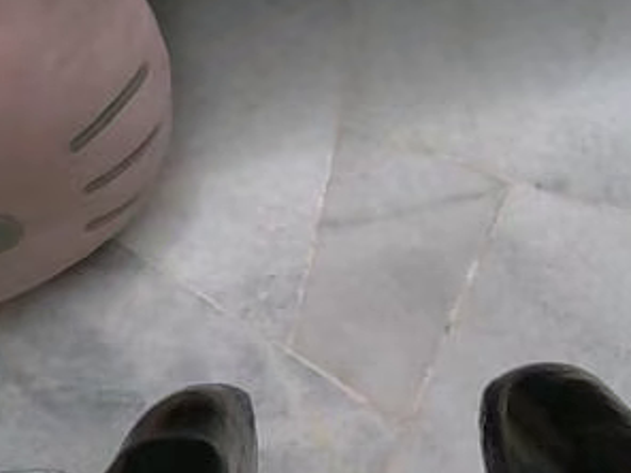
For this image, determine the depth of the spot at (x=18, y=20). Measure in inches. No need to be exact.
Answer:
The depth is 17 inches.
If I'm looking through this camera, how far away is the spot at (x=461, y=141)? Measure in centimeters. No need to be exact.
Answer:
Roughly 68 centimeters from the viewpoint.
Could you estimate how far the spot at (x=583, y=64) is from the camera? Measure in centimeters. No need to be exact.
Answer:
Maybe 70 centimeters.
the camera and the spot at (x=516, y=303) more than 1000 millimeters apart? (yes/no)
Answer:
no
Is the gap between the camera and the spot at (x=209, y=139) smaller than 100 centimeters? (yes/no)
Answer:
yes
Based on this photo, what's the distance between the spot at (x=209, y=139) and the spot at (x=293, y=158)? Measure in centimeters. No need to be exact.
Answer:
Estimated: 7 centimeters.
